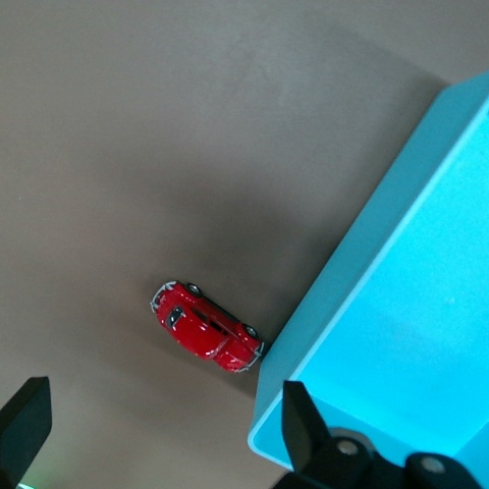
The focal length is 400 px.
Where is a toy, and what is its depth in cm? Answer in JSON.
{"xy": [195, 320], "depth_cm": 35.9}
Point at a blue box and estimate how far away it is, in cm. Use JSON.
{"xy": [400, 340], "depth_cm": 37.3}
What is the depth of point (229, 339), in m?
0.366
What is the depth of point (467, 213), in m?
0.331
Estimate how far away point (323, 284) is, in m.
0.328
